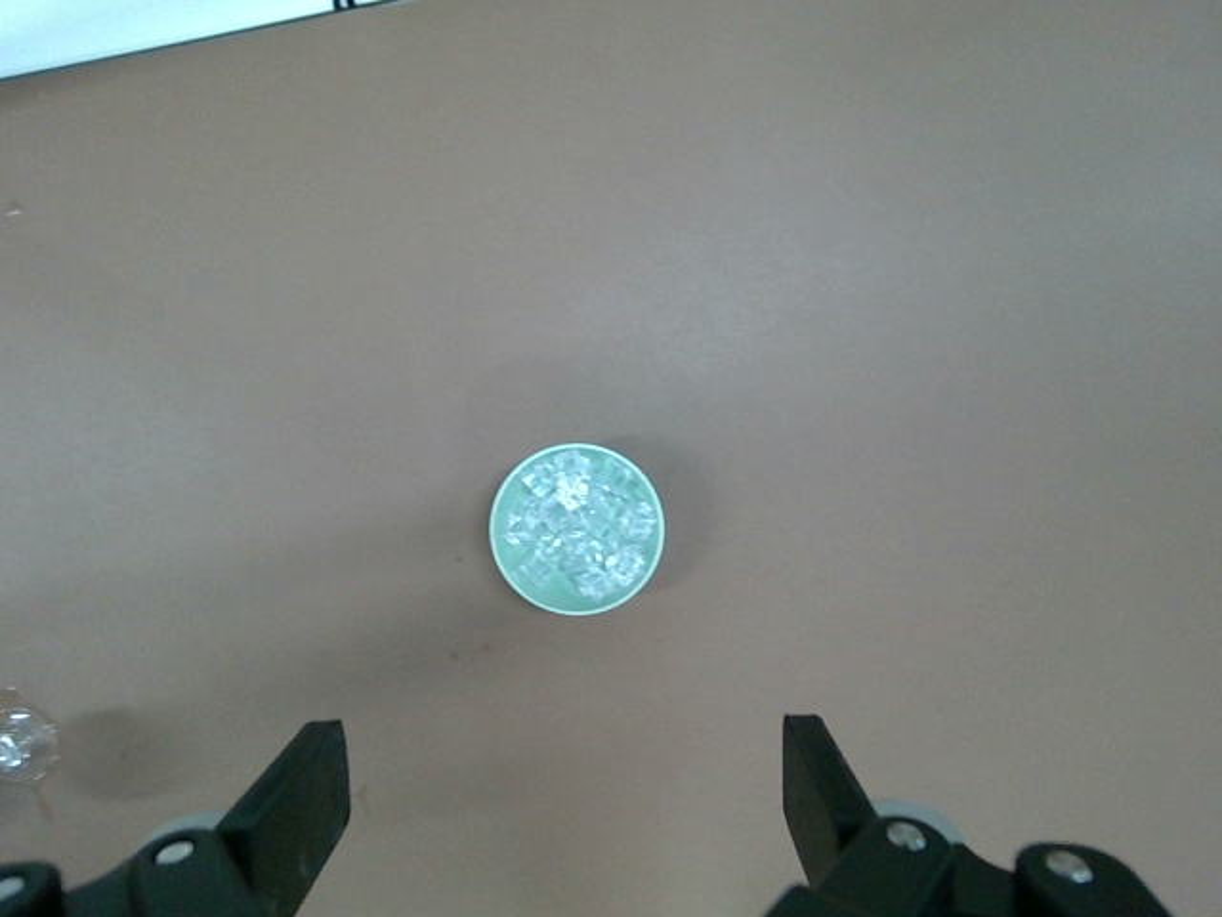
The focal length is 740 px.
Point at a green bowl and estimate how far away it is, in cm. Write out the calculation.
Position in the image: (558, 597)
Endpoints: (489, 529), (663, 529)
Size in pixels = 663 - 489 = 174 px
Actual size ≈ 13.5 cm
Distance from the camera = focal length × actual size / size in pixels = 740 × 13.5 / 174 = 57.4 cm
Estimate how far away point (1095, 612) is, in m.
0.634
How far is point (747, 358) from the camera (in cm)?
61.4
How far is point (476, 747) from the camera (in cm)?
64.2
